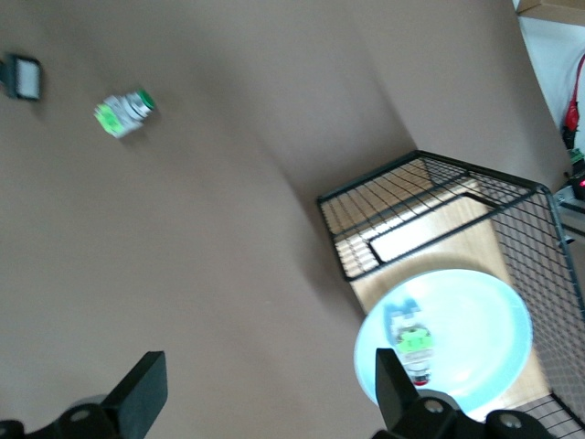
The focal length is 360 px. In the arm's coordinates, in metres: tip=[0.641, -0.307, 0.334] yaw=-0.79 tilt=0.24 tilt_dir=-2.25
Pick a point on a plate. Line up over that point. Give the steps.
Plate: pixel (476, 317)
Spot straight below the gripper: (280, 188)
Error right in the picture: about 0.207 m
Error up in the picture: about -0.108 m
Picture right, in the arm's axes = (cos(yaw), sin(yaw)) = (cos(-0.79), sin(-0.79)) = (0.704, -0.710)
Picture up, in the arm's axes = (-sin(yaw), cos(yaw)) = (0.710, 0.704)
Move = error right * picture right + error up * picture up = 0.207 * (0.704, -0.710) + (-0.108) * (0.710, 0.704) = (0.069, -0.223) m
Goal = tip + move = (0.641, -0.307) + (0.069, -0.223) = (0.710, -0.530) m
Length of the move = sqrt(0.069^2 + (-0.223)^2) = 0.233 m
Lined up already (within 0.02 m)? 0.233 >= 0.02, so no
